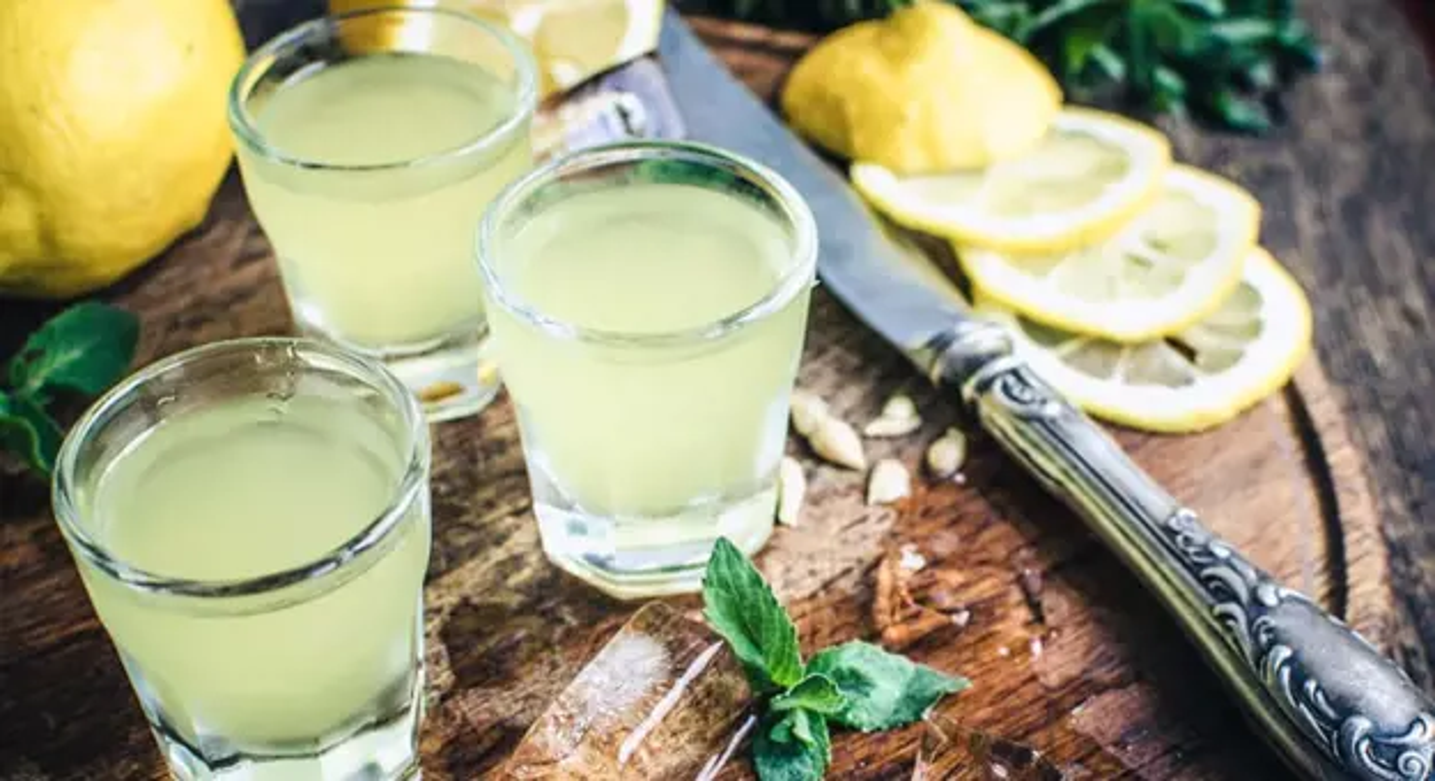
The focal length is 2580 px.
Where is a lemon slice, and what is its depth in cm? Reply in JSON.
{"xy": [1178, 359], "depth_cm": 42.2}
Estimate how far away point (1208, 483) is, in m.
0.403
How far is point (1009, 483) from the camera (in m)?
0.401
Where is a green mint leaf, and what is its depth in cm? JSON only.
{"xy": [880, 685], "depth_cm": 36.5}
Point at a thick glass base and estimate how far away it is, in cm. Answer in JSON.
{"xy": [650, 540], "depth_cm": 38.0}
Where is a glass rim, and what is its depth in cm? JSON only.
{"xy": [262, 580], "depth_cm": 31.8}
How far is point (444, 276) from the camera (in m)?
0.400
